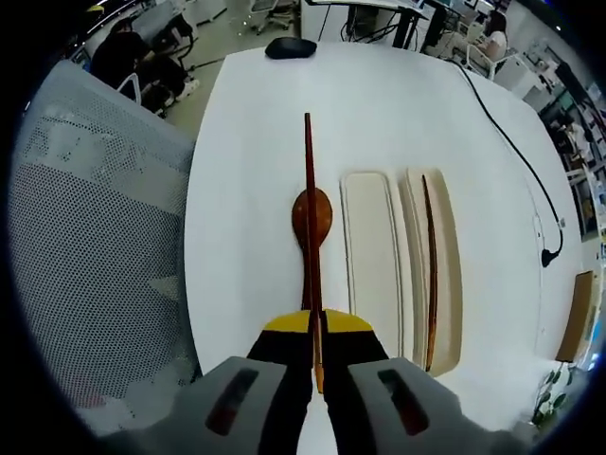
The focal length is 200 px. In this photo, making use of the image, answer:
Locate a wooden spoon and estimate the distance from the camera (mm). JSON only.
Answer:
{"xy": [324, 212], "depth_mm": 196}

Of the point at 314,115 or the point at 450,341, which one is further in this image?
the point at 314,115

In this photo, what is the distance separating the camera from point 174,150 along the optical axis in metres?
0.211

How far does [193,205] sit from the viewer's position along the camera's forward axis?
0.209 meters

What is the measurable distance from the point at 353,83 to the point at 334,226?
0.782 feet

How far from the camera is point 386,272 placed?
189mm

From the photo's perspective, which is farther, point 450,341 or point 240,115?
point 240,115

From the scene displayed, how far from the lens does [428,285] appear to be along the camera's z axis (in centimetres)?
17.6

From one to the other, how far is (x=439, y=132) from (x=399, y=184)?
0.444ft

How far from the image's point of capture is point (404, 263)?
0.191 meters

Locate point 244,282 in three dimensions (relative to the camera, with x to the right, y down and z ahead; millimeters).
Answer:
(-69, 62, 187)

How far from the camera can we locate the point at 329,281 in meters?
0.188

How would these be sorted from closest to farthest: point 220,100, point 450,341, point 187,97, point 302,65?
point 450,341, point 220,100, point 302,65, point 187,97

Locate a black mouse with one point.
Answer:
[289,47]

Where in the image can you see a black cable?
[517,153]

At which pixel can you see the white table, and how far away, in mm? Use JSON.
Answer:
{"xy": [257, 142], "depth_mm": 230}

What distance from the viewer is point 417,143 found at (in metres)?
0.232

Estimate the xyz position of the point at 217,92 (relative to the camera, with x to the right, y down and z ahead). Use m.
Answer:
(-0.166, -0.224, 0.264)

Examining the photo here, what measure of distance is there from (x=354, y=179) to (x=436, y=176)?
0.332 feet

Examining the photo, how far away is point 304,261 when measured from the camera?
19.3 centimetres

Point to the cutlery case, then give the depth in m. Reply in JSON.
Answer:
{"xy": [401, 269], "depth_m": 0.190}

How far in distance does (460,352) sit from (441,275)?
0.321 ft
